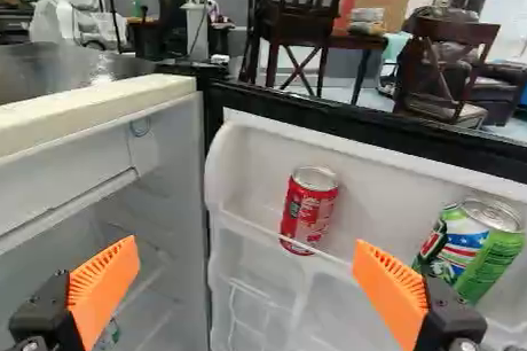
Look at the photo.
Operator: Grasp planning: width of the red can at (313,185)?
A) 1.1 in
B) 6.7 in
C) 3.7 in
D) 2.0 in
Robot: D) 2.0 in
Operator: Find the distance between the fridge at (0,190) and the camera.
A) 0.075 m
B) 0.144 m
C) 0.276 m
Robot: C) 0.276 m
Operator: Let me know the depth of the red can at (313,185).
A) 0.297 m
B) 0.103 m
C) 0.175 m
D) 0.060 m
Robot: A) 0.297 m
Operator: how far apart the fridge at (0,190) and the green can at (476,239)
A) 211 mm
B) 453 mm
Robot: B) 453 mm
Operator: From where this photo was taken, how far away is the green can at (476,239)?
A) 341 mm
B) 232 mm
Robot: B) 232 mm
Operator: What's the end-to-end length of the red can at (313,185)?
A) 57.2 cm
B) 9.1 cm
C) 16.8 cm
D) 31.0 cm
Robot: B) 9.1 cm
